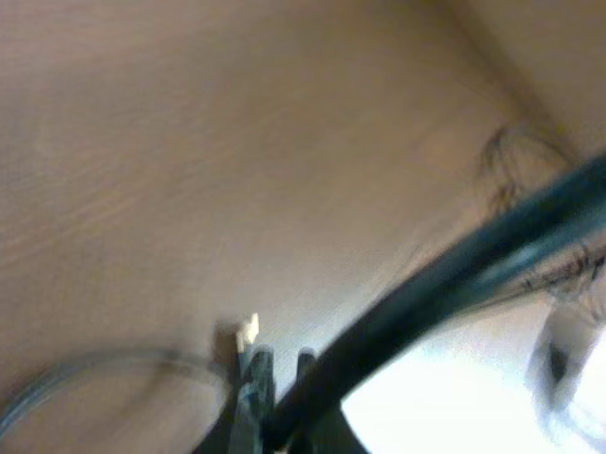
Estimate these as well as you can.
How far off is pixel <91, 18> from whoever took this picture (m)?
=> 0.295 metres
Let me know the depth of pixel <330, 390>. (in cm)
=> 6.4 centimetres
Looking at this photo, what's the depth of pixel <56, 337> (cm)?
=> 20.7 centimetres
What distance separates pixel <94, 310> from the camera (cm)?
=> 22.1 centimetres
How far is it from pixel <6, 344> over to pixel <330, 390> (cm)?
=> 20.1 centimetres
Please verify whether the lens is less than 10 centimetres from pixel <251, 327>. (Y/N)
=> N
